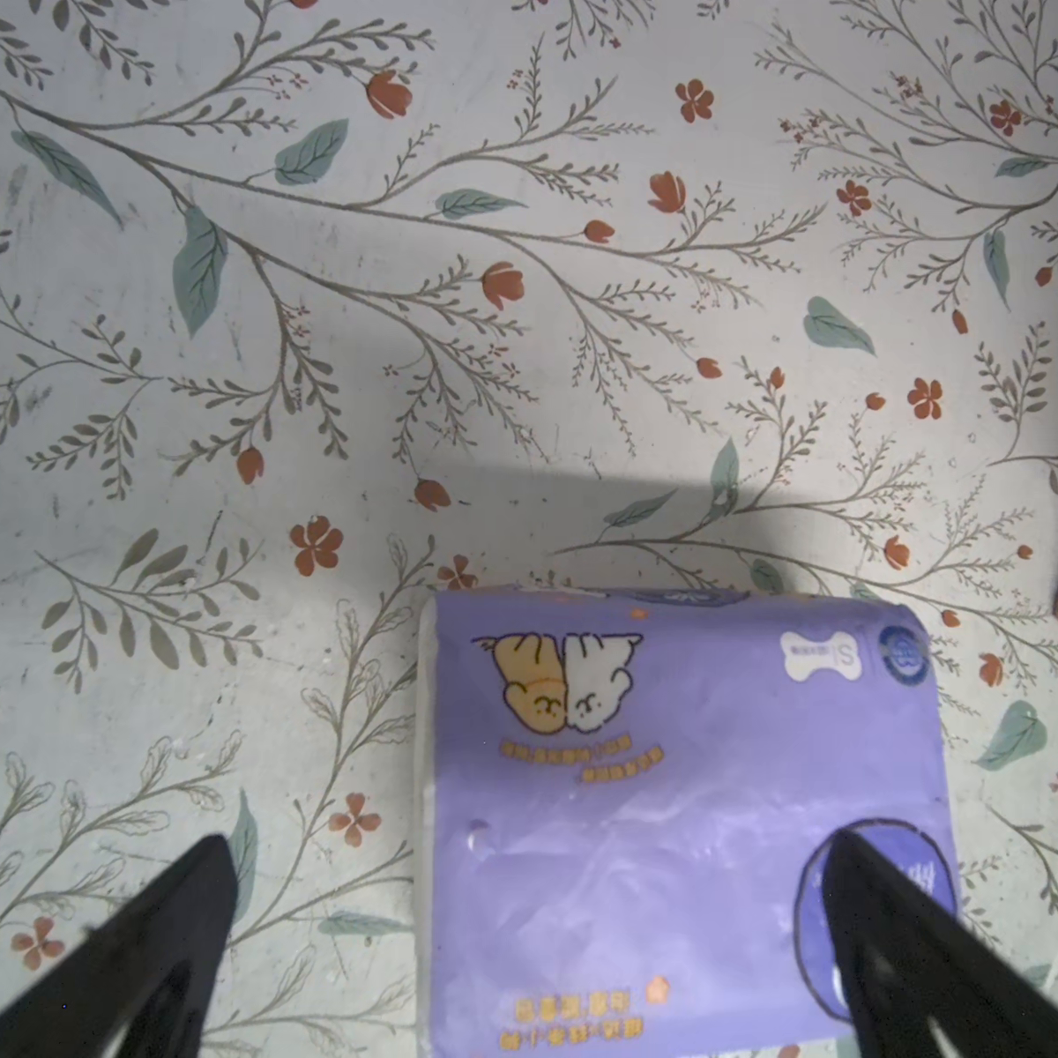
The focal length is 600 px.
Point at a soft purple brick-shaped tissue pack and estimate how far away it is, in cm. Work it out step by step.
Position in the image: (652, 740)
Edge pixels: (420, 823), (949, 823)
Apparent size = 949 - 420 = 529 px
Physical size ≈ 13.0 cm
Depth = focal length · physical size / apparent size = 600 · 13.0 / 529 = 14.7 cm
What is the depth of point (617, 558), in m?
0.204
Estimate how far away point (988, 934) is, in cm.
21.3
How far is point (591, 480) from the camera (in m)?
0.206
